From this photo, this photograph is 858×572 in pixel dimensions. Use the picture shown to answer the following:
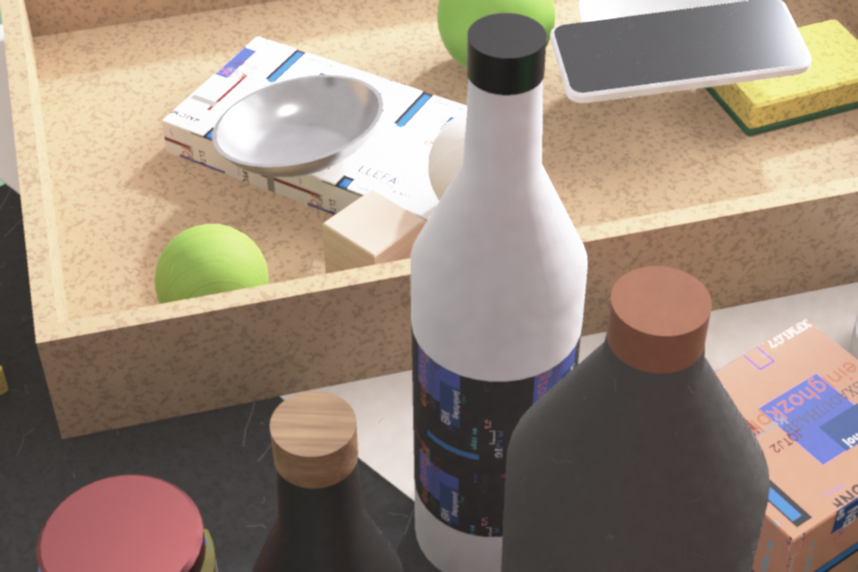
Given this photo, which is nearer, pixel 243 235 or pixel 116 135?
pixel 243 235

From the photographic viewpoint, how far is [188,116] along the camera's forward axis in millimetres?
974

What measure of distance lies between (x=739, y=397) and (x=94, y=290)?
1.292 ft

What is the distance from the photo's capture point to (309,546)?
54.3 cm

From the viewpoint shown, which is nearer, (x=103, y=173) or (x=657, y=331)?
(x=657, y=331)

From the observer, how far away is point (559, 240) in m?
0.62

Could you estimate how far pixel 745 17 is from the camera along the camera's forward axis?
38.68 inches

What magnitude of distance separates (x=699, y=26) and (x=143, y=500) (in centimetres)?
52.0

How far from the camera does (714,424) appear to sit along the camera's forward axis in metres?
0.47

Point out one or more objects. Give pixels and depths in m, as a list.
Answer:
- cube (369, 233): 0.867 m
- sponge (802, 91): 0.991 m

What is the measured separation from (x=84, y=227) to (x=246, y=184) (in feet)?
0.35

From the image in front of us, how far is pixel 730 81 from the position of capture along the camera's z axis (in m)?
0.95

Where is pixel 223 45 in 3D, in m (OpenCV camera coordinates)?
(-0.148, -0.173, 1.079)

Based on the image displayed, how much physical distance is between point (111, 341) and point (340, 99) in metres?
0.26

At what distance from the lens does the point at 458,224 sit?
0.61 m

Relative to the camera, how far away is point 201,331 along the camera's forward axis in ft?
2.59

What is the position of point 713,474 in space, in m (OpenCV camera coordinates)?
(0.089, 0.059, 0.468)

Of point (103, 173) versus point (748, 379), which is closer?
point (748, 379)
